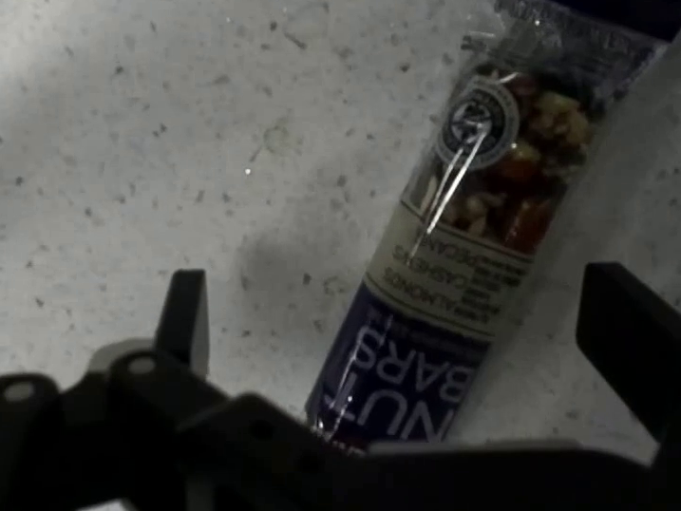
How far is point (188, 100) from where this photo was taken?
0.169 meters

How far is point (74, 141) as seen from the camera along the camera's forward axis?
0.171 m

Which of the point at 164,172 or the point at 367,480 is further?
the point at 164,172

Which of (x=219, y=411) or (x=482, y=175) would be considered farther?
(x=482, y=175)

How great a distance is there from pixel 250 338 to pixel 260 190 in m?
0.042

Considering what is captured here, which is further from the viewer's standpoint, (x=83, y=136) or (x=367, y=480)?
(x=83, y=136)

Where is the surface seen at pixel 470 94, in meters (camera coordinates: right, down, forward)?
(0.029, -0.036, 0.156)

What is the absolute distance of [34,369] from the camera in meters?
0.193

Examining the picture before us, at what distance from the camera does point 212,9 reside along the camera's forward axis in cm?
16.2

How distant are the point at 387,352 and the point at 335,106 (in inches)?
2.42

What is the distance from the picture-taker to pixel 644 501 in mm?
81

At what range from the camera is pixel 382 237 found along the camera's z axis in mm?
177

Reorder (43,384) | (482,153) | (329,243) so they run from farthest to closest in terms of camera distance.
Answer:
1. (329,243)
2. (482,153)
3. (43,384)

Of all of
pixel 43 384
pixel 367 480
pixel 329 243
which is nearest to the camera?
pixel 367 480

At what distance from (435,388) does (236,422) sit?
0.093 m

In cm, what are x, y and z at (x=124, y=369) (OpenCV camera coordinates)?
(-3.5, 1.8, 11.0)

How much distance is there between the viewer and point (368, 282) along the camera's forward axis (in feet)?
0.574

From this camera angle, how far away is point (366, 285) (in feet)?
0.576

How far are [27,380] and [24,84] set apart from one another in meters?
0.092

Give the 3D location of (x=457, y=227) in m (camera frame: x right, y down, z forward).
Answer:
(0.026, -0.007, 0.163)

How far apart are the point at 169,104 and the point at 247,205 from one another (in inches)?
1.29

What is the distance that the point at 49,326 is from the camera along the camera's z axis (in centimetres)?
18.9

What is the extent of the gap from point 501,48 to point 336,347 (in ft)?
0.272
